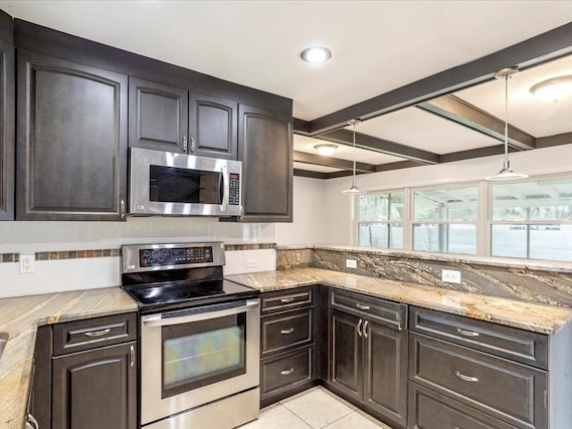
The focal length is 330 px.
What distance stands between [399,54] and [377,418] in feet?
8.07

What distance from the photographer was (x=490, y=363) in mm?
1742

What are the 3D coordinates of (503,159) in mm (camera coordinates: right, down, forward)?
(2980, -759, 4486)

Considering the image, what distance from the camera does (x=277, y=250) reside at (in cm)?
320

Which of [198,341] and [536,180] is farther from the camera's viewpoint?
[536,180]

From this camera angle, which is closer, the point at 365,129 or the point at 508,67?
the point at 508,67

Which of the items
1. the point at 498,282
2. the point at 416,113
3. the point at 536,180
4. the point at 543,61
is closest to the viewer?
the point at 543,61

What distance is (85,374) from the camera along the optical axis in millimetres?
1711

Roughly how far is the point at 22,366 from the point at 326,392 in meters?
2.21

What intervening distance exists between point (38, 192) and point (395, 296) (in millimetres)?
2236

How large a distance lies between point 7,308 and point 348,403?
7.70 feet

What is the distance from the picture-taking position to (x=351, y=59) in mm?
2059

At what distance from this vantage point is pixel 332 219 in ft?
23.9

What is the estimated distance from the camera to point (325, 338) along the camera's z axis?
2.70 meters

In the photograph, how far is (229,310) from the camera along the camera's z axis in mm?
2161

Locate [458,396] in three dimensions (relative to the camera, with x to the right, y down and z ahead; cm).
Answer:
(98, 103, 185)

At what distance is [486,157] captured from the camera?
15.3 ft

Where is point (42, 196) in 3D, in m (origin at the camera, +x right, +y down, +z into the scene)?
(-1.36, -0.10, 1.83)

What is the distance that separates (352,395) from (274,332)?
0.75 meters

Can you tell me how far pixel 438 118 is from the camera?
11.0 ft

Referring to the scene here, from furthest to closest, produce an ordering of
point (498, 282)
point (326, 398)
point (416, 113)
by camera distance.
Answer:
point (416, 113) > point (326, 398) > point (498, 282)

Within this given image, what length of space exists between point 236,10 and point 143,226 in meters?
1.64

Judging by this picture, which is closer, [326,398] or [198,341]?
[198,341]
